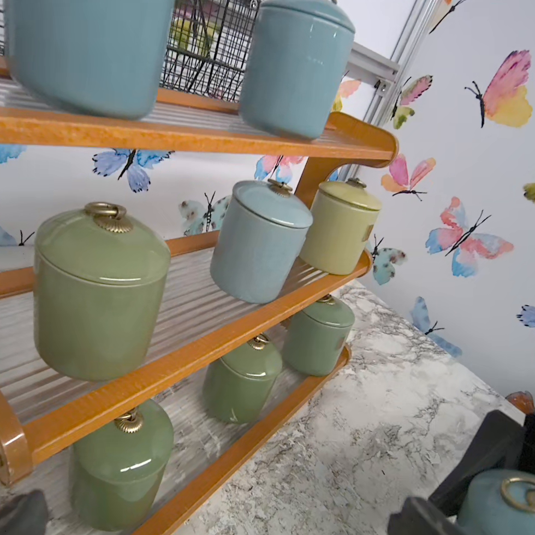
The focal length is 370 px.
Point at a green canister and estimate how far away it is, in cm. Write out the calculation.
Pixel: (120, 455)
Opposite edges: (71, 503), (173, 444)
Span in the image = √((173 - 71)² + (503 - 444)²) = 118 px
Physical span ≈ 8.8 cm
Distance from the camera = focal length · physical span / span in the image = 370 · 8.8 / 118 = 27.6 cm
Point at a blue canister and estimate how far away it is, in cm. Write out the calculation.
Pixel: (88, 18)
Opposite edges: (6, 43), (166, 43)
Span in the image = 166 - 6 = 160 px
Physical span ≈ 7.3 cm
Distance from the camera = focal length · physical span / span in the image = 370 · 7.3 / 160 = 16.9 cm
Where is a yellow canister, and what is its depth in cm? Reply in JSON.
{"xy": [346, 207], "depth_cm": 41.9}
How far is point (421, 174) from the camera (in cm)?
82.2
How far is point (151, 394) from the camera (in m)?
0.235
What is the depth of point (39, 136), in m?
0.141
